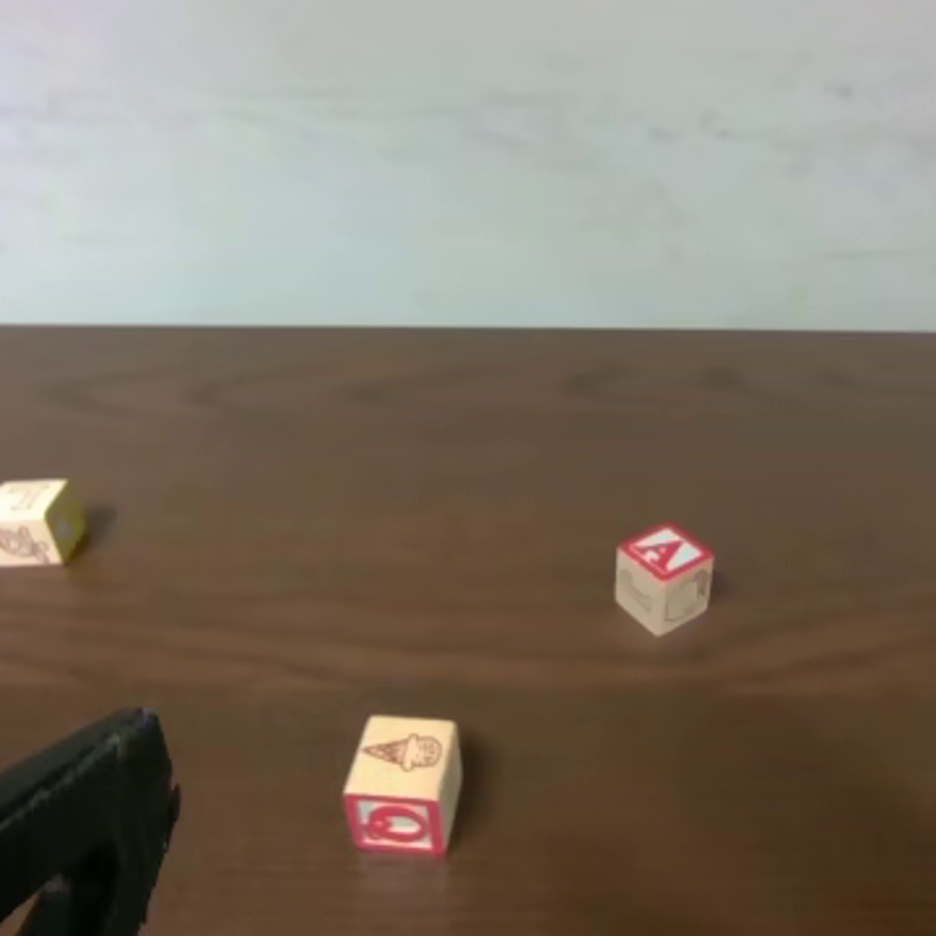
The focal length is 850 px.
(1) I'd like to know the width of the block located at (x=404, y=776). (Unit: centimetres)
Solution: 3.4 cm.
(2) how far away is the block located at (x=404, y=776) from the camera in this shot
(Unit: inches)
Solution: 10.2 in.
